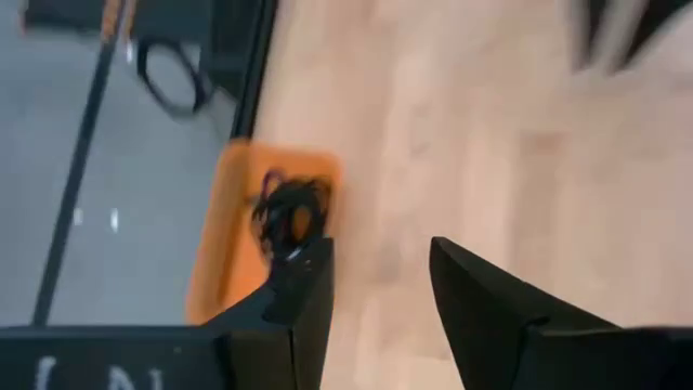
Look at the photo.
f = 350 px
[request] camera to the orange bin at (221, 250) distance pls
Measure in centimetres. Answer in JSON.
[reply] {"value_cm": 37.2}
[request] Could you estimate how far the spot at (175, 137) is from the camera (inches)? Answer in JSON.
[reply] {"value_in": 54.7}
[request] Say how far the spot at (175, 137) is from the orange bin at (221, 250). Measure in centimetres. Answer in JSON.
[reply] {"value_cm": 119.6}
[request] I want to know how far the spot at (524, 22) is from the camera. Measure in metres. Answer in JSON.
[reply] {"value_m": 0.383}
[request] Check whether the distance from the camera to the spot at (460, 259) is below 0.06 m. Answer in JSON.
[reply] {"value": false}
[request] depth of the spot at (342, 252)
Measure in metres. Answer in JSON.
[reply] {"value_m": 0.381}
